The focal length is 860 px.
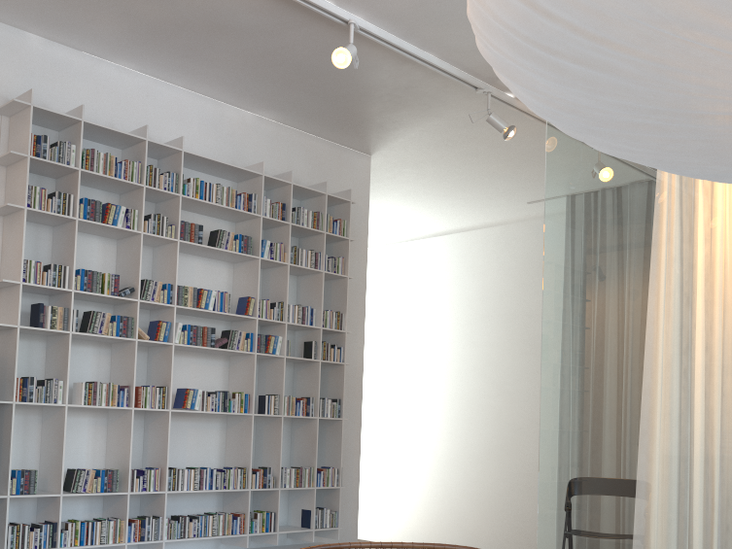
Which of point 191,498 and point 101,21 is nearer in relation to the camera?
point 101,21

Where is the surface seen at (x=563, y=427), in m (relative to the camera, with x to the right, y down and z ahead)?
(0.65, 0.50, 2.82)

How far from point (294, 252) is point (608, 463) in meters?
2.58

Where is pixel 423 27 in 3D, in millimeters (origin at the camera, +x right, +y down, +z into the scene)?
(251, -1076, 3950)

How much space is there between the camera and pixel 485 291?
285 inches

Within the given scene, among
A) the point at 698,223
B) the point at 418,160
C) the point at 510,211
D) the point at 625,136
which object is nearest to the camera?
the point at 625,136

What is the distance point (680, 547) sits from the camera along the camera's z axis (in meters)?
2.48

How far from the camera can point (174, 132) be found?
462 centimetres

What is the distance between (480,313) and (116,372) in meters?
3.80

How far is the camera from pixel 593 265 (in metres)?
2.85

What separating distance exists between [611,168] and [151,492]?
8.39 feet

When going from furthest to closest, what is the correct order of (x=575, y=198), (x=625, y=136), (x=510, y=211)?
1. (x=510, y=211)
2. (x=575, y=198)
3. (x=625, y=136)

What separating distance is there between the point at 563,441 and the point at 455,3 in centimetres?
192

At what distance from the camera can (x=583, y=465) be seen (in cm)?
274

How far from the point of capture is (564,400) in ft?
9.30

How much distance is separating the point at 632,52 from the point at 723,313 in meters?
1.63

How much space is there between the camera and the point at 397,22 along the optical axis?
3.91m

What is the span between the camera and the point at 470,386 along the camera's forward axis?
719 cm

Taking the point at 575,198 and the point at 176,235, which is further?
the point at 176,235

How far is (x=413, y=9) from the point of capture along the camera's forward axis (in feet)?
12.4

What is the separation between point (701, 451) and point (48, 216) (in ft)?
9.41

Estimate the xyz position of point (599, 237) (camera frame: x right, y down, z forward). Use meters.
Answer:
(0.76, -0.12, 2.85)

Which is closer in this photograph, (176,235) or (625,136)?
(625,136)
